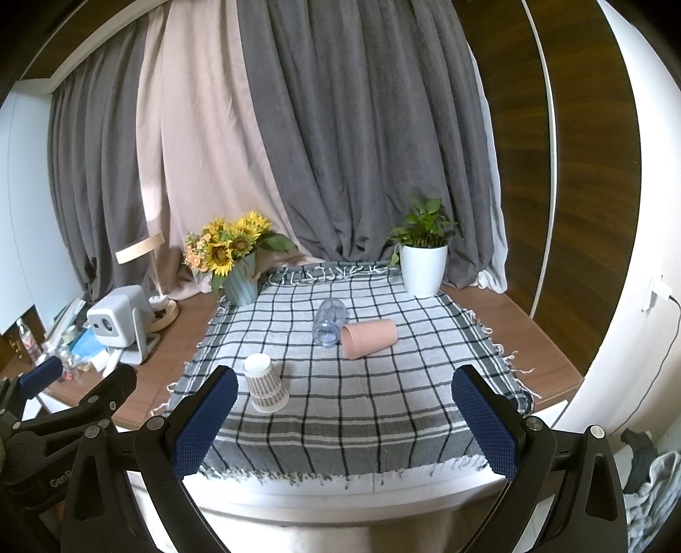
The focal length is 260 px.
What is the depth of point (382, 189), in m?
0.753
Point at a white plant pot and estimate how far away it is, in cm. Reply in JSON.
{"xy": [422, 263], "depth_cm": 68.3}
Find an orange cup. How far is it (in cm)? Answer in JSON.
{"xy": [362, 338], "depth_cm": 51.0}
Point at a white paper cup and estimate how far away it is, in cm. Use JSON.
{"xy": [268, 394], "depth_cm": 41.0}
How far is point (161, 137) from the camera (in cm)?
60.7
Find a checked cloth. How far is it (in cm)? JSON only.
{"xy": [381, 411], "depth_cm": 41.0}
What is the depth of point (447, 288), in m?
0.777
